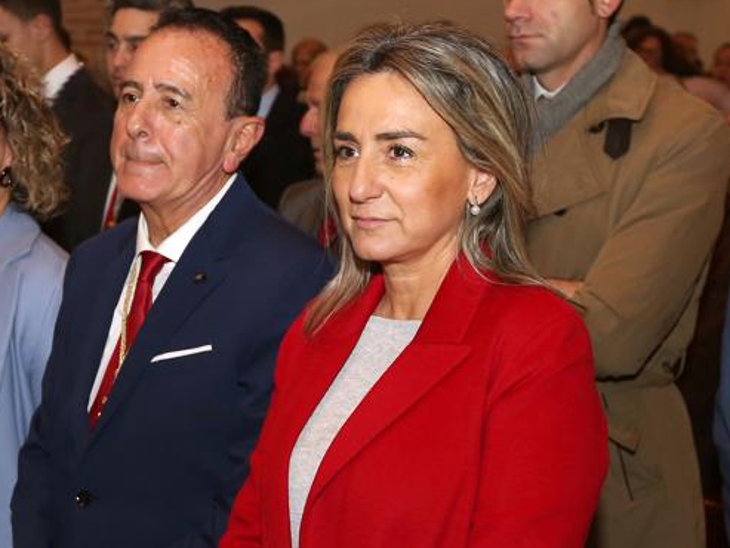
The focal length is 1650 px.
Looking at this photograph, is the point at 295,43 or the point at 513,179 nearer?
the point at 513,179

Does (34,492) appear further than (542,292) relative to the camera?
Yes

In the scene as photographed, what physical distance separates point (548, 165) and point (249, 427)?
0.78 m

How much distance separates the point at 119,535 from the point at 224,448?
0.21 metres

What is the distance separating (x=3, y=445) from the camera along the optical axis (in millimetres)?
2759

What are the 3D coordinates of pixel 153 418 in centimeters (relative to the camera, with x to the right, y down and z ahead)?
(-31, 21, 241)

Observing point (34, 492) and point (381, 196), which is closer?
point (381, 196)

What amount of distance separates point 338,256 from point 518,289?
56cm

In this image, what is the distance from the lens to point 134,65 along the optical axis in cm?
262

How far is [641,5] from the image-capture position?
12.5 m

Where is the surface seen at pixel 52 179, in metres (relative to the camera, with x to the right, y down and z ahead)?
(-0.57, -0.17, 3.00)

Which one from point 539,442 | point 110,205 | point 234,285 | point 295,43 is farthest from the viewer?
point 295,43

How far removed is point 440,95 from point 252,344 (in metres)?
0.64

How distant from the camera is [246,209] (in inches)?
102

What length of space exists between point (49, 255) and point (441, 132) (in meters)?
1.17

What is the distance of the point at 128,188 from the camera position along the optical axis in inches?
101

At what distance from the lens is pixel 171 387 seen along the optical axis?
2.42 m

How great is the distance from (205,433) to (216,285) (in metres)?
0.23

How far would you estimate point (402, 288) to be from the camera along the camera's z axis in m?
2.01

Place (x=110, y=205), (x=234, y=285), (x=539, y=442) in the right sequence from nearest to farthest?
1. (x=539, y=442)
2. (x=234, y=285)
3. (x=110, y=205)

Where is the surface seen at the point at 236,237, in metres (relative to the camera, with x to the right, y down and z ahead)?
(-0.20, -0.06, 2.54)

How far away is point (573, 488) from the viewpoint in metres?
1.83

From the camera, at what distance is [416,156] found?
76.0 inches
